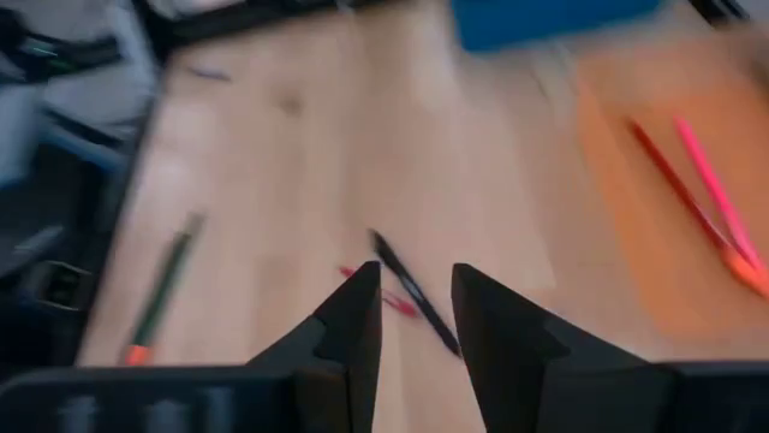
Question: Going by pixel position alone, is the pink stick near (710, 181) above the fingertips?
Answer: Yes.

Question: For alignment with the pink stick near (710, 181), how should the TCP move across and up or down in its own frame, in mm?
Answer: Move the gripper 277 mm right and 37 mm down.

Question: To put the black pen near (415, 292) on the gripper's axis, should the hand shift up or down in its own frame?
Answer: For pointing at the black pen near (415, 292), the required vertical shift in the gripper's frame is down.

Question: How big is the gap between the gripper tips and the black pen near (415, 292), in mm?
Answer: 244 mm.

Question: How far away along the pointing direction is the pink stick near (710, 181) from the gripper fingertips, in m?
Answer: Approx. 0.234 m.

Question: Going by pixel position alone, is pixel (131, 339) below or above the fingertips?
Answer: In the image, pixel (131, 339) is below the fingertips.

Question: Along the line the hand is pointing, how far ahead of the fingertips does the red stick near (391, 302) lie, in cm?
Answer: 20.6 cm ahead.

